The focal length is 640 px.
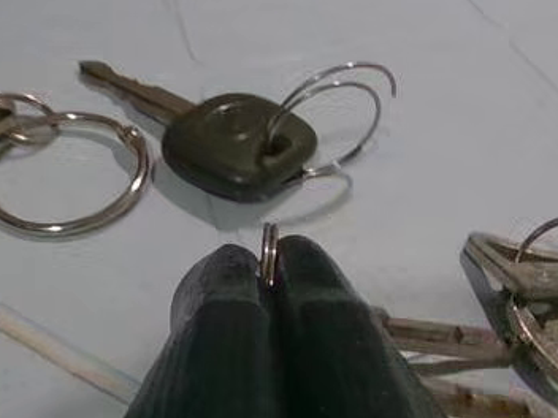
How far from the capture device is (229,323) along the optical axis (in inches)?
2.86

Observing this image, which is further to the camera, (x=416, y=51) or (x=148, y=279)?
(x=416, y=51)

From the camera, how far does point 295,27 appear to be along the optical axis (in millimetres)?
212

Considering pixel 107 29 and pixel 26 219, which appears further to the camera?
pixel 107 29

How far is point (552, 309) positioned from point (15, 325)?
0.104m

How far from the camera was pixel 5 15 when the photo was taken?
20.2cm

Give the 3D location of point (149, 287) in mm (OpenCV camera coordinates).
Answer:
(-26, 16, 127)

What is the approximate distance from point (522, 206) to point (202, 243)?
2.97 inches

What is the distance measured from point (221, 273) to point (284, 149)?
0.054 m

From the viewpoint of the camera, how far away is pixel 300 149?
0.147 meters

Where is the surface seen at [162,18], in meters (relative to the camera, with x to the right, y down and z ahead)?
(-0.038, -0.062, 0.209)

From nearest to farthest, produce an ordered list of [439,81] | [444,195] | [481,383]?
[481,383], [444,195], [439,81]

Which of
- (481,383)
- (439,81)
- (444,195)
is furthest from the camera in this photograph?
(439,81)

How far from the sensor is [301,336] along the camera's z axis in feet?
0.242

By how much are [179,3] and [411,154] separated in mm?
101

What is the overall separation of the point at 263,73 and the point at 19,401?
0.385 feet

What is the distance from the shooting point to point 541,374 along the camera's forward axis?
0.122 meters

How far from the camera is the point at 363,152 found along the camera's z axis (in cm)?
16.4

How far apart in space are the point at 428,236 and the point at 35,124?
3.85 inches

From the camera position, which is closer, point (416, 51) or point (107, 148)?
point (107, 148)

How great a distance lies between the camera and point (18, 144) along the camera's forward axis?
0.497ft

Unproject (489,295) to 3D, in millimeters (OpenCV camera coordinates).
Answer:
(42, 18, 134)

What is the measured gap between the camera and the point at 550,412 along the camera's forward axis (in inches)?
4.57
